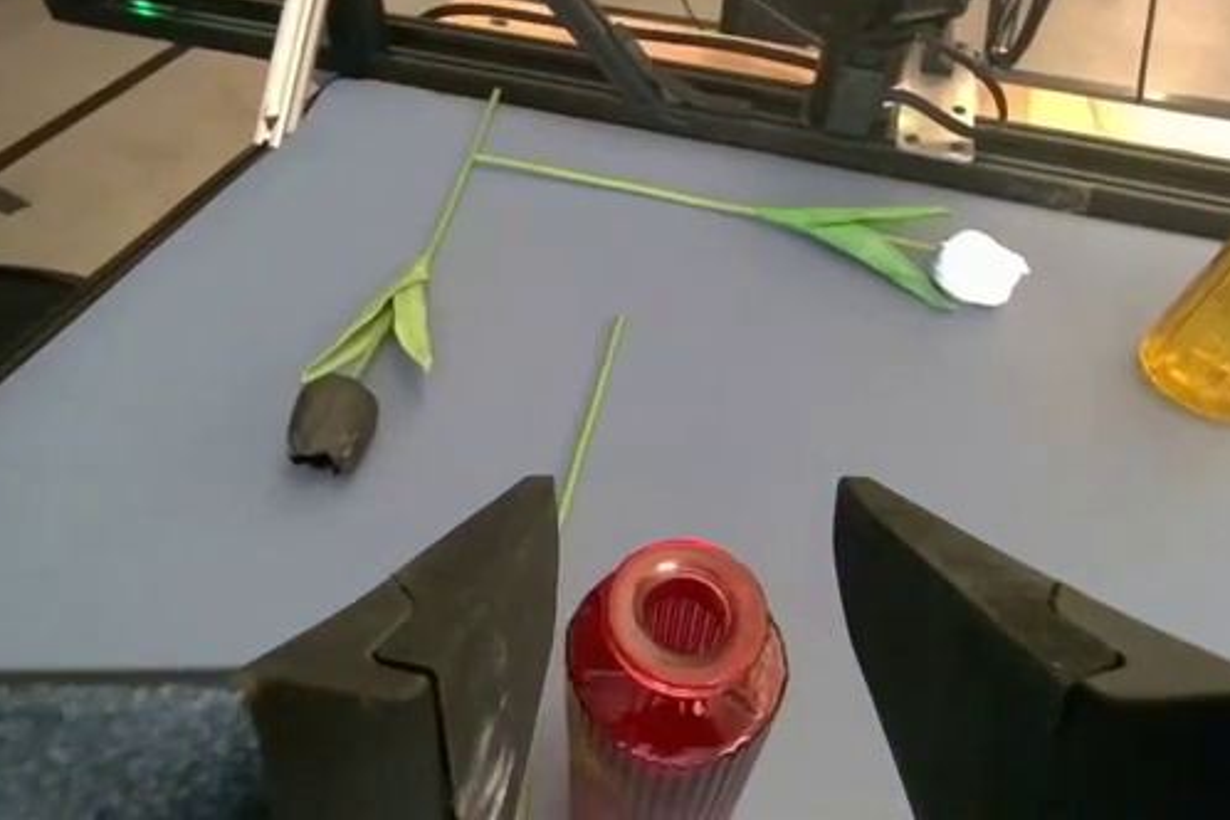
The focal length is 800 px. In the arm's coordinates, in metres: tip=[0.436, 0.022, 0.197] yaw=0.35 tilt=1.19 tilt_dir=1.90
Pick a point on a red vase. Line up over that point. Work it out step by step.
Red vase: at (675, 687)
Spot straight below the gripper: (654, 752)
Error right in the picture ≈ 0.004 m
Error up in the picture ≈ 0.007 m
Picture right, in the arm's axes = (cos(yaw), sin(yaw)) = (cos(0.35), sin(0.35)) = (0.939, 0.343)
Picture up, in the arm's axes = (-sin(yaw), cos(yaw)) = (-0.343, 0.939)
Move = error right × picture right + error up × picture up = 0.004 × (0.939, 0.343) + 0.007 × (-0.343, 0.939) = (0.001, 0.008) m
New position = tip + move = (0.436, 0.022) + (0.001, 0.008) = (0.437, 0.030) m
Distance to move = √(0.001² + 0.008²) = 0.008 m
Lined up before moving (within 0.02 m)? 0.008 < 0.02, so yes
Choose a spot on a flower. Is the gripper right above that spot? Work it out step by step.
Flower: at (976, 267)
Spot straight below the gripper: (654, 752)
Error right in the picture ≈ 0.190 m
Error up in the picture ≈ 0.292 m
Picture right, in the arm's axes = (cos(yaw), sin(yaw)) = (cos(0.35), sin(0.35)) = (0.939, 0.343)
Picture up, in the arm's axes = (-sin(yaw), cos(yaw)) = (-0.343, 0.939)
Move = error right × picture right + error up × picture up = 0.190 × (0.939, 0.343) + 0.292 × (-0.343, 0.939) = (0.078, 0.339) m
New position = tip + move = (0.436, 0.022) + (0.078, 0.339) = (0.514, 0.361) m
Distance to move = √(0.078² + 0.339²) = 0.348 m
Lined up (within 0.02 m)? 0.348 ≥ 0.02, so no
